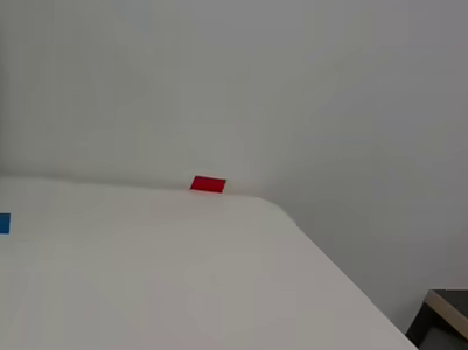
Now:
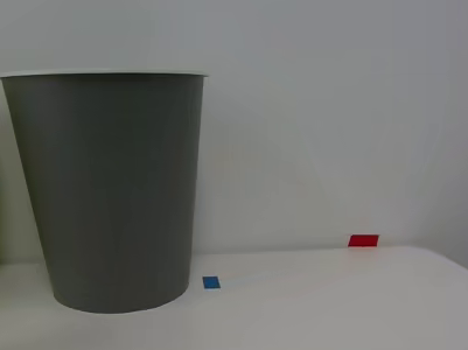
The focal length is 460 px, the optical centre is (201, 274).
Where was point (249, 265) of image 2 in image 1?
[60, 200]
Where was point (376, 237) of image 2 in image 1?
[222, 182]
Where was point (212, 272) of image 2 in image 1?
[7, 205]
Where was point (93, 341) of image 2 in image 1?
out of view
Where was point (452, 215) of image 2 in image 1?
[305, 171]
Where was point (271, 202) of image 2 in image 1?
[101, 121]
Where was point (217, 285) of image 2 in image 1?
[6, 226]
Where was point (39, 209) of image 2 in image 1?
out of view
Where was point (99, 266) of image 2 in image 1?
out of view
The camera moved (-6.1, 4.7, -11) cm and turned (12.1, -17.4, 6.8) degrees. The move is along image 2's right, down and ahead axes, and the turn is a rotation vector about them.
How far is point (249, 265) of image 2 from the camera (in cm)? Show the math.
Match in image 1: (60, 200)
Lens distortion: small
Without the rotation = (60, 200) rotated by (-12.1, 17.4, -6.8) degrees = (203, 308)
Shift in x = 203 - 249 = -46 px
Pixels from centre = 203 - 201 = 2 px
Depth = (focal length * move right - pixels from centre * move ahead) / shift = (460 * (-6.1) - 2 * (-11)) / (-46) = (-2806 - (-22)) / (-46) = -2784 / (-46) = 60.5 cm
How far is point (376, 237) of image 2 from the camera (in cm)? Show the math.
Match in image 1: (222, 182)
Lens distortion: small
Without the rotation = (222, 182) rotated by (-12.1, 17.4, -6.8) degrees = (361, 268)
Shift in y = 268 - 237 = 31 px
Pixels from centre = 268 - 274 = -6 px
Depth = (focal length * move down - pixels from centre * move ahead) / shift = (460 * 4.7 - (-6) * (-11)) / 31 = (2162 - 66) / 31 = 2096 / 31 = 67.6 cm
